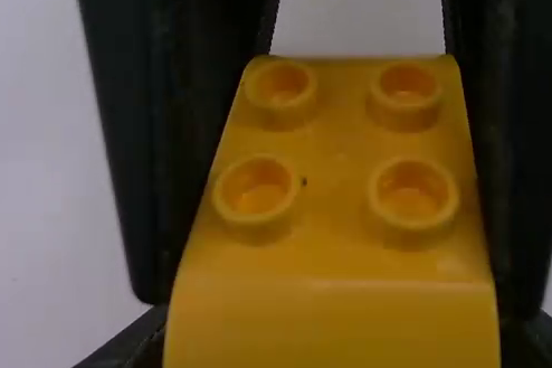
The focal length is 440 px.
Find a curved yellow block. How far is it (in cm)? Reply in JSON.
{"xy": [335, 248], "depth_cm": 4.8}
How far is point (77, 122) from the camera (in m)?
0.15
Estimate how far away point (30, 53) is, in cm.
17.3
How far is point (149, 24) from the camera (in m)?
0.04
